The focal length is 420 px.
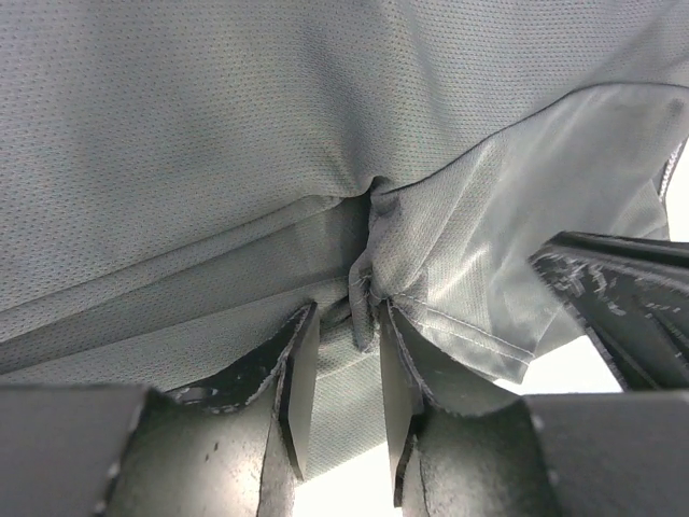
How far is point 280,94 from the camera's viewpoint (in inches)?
4.27

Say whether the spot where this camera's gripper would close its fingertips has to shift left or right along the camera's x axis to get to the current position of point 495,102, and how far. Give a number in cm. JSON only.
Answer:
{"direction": "right", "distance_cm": 4.8}

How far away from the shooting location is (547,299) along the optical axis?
215 mm

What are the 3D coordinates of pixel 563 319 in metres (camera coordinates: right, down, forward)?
(0.125, 0.035, 0.247)

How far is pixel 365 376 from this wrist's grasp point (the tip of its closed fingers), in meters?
0.045

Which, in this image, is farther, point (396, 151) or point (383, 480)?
point (383, 480)

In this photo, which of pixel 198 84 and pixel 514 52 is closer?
pixel 198 84

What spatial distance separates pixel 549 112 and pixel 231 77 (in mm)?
115

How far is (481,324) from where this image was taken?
7.99 inches

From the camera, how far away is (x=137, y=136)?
0.313 feet

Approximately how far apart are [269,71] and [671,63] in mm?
174

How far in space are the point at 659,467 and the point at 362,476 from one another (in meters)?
0.211

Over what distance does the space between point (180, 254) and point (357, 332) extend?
7.5 cm

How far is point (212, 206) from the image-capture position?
4.31 inches

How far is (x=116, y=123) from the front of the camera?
9.3cm

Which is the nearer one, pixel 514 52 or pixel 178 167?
pixel 178 167

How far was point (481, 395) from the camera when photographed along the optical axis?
0.237ft

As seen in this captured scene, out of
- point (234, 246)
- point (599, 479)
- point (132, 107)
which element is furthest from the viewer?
point (234, 246)

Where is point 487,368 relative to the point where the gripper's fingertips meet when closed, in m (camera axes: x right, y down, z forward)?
(0.072, 0.037, 0.067)

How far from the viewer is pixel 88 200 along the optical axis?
0.313 ft

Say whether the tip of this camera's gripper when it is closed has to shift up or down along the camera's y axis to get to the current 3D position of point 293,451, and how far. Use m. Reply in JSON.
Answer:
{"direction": "down", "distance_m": 0.025}

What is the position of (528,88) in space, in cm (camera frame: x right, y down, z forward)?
(5.9, -5.8, 14.0)

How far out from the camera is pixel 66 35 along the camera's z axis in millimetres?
84

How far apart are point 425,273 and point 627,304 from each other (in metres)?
0.070

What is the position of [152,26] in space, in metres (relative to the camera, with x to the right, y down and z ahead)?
(-0.043, -0.051, 0.090)

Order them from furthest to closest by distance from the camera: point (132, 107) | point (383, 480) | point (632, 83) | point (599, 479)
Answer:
point (383, 480) → point (632, 83) → point (132, 107) → point (599, 479)
